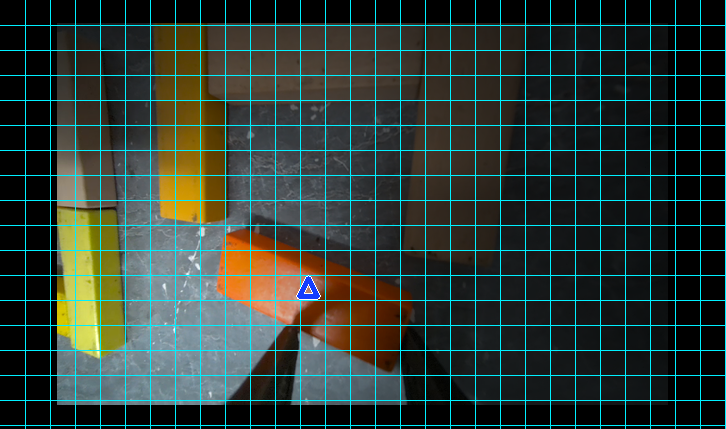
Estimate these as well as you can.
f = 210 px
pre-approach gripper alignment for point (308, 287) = 1.9 centimetres left; 2.2 centimetres up.
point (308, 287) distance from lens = 9.0 centimetres.
